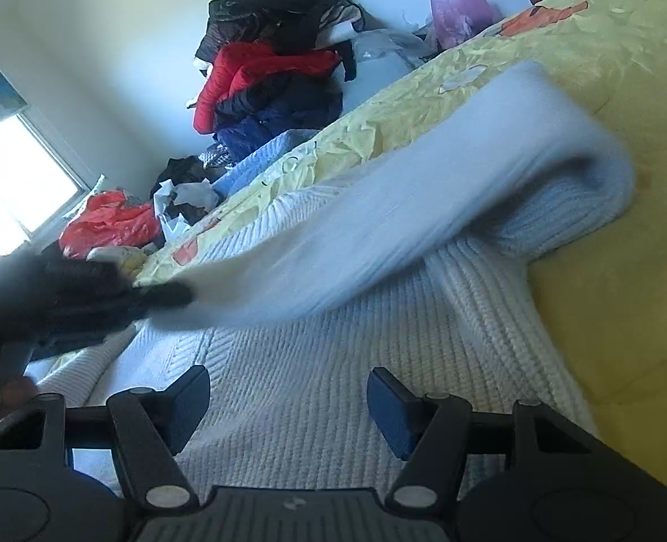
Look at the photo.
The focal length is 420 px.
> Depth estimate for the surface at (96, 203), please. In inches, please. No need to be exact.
approx. 40 in
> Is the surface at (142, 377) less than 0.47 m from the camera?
yes
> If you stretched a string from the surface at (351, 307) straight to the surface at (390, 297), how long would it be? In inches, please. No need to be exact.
approx. 1 in
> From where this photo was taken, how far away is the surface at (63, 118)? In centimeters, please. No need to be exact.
approx. 229 cm
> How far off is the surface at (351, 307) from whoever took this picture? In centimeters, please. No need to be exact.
approx. 21 cm
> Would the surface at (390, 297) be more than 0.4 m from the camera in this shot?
no
